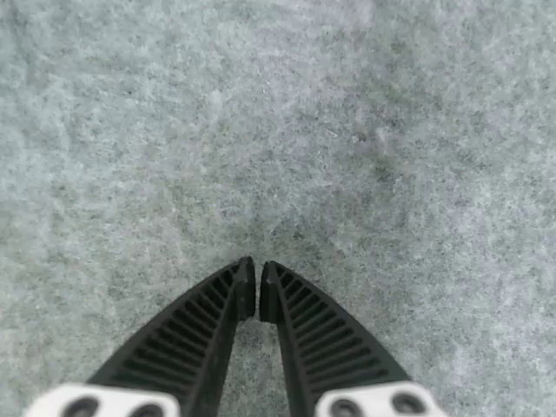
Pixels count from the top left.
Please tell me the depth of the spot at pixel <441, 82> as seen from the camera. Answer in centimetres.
16.1
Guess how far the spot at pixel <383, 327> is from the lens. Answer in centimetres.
14.5
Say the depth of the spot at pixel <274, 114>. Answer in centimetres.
15.0
